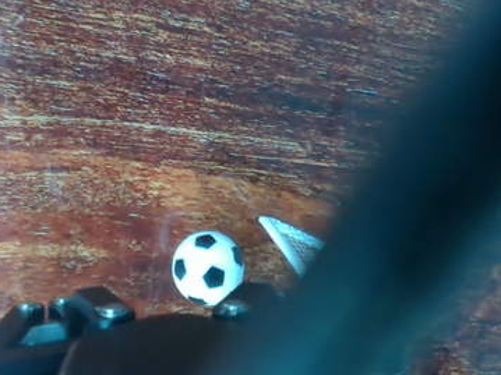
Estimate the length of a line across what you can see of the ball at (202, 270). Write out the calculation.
Actual size ≈ 3.5 cm
Endpoints: (180, 293), (233, 241)
Size in pixels = √((233 - 180)² + (293 - 241)²) = 74 px
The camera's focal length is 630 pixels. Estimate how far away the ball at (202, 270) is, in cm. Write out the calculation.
Depth = focal length · actual size / size in pixels = 630 · 3.5 / 74 = 29.8 cm
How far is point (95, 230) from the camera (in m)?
0.316
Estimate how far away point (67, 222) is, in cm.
31.1
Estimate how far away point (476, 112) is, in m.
0.346
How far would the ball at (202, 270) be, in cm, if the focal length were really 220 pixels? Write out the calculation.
Depth = focal length · actual size / size in pixels = 220 · 3.5 / 74 = 10.4 cm
